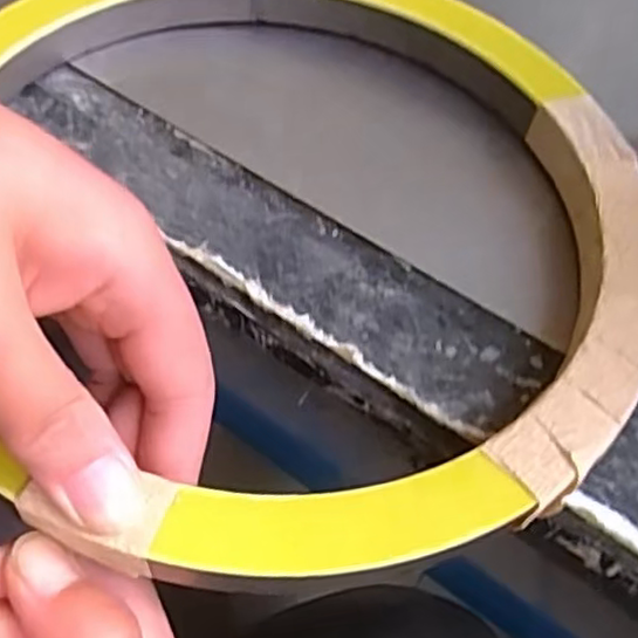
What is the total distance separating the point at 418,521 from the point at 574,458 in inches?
1.64

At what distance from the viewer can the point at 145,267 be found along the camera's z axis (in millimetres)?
164

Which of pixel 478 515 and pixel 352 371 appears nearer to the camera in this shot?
pixel 478 515

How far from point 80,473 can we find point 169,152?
0.13m

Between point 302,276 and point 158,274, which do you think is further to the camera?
point 302,276

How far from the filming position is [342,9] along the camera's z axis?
292mm

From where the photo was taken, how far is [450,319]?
9.09 inches

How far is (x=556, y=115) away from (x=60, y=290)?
179 mm

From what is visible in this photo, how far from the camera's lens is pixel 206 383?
0.609ft

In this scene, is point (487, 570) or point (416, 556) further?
point (487, 570)

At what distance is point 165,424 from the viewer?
185 mm

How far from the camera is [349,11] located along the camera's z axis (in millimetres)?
292

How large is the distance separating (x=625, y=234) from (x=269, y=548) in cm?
13.8

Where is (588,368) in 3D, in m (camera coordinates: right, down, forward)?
(0.068, 0.013, 0.205)

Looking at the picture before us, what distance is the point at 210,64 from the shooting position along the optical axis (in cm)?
29.6

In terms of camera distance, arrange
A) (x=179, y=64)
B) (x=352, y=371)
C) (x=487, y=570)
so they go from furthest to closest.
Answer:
(x=487, y=570)
(x=179, y=64)
(x=352, y=371)

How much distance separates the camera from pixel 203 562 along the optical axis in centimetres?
16.4

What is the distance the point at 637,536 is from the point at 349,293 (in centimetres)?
9.8

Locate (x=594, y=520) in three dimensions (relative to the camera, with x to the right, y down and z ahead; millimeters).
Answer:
(68, 50, 200)

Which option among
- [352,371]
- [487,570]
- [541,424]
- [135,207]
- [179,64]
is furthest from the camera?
[487,570]

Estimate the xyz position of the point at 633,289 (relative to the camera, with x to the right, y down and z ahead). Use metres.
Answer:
(0.085, -0.008, 0.223)

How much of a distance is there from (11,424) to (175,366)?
0.04 meters

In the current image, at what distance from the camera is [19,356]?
148 millimetres
